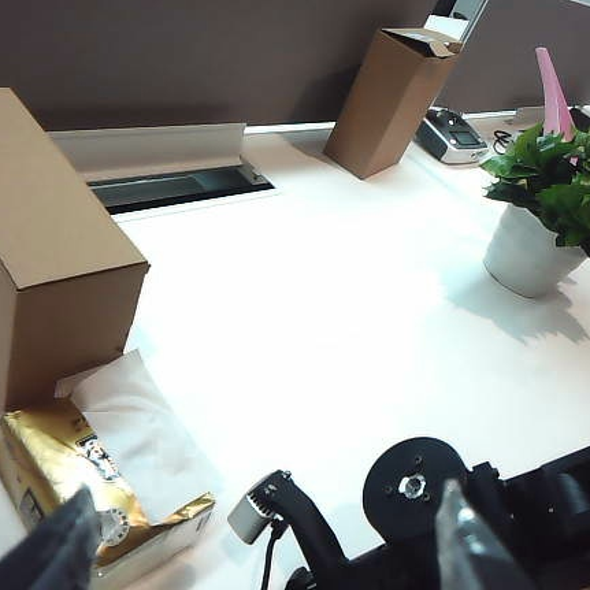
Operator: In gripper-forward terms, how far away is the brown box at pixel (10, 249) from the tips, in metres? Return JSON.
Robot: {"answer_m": 0.288}
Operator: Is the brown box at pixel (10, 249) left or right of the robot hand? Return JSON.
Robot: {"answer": "left"}
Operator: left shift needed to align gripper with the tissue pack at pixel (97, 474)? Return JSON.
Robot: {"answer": true}
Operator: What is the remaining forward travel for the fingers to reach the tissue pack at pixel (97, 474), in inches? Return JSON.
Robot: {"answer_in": 9.3}
